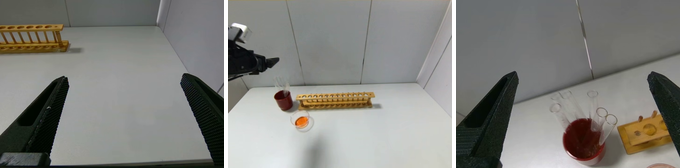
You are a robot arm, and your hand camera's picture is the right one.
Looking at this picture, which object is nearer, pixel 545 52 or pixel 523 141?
pixel 545 52

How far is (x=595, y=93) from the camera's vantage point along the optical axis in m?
0.48

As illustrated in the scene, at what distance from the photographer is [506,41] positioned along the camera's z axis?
351 mm

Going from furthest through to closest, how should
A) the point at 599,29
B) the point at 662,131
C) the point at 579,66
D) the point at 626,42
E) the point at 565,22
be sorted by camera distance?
the point at 579,66 > the point at 626,42 > the point at 599,29 > the point at 565,22 > the point at 662,131

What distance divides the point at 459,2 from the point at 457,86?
22.3cm

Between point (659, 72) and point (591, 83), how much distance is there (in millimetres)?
196

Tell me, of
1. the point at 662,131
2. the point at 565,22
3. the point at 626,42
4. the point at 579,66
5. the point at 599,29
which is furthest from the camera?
the point at 579,66

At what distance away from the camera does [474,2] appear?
0.28 meters

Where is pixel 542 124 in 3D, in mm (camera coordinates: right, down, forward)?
(-72, 114, 472)

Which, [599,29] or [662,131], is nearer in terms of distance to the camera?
[662,131]

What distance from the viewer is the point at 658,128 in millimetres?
307

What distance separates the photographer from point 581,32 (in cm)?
37.2

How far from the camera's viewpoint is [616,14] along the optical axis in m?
0.35

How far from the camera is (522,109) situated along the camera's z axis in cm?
51.9

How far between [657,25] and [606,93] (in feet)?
0.70

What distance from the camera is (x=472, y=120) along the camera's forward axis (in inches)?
3.12

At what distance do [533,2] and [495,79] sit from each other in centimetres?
22.4

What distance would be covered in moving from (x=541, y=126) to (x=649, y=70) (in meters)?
0.35

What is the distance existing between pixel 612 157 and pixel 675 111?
33.1 centimetres

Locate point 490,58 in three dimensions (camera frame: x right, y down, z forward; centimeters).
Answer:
(-17.3, -5.7, 37.5)

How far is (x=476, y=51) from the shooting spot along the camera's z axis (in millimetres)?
353

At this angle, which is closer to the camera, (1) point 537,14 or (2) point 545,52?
(1) point 537,14

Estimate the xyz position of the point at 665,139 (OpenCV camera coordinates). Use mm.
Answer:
(213, 121, 363)
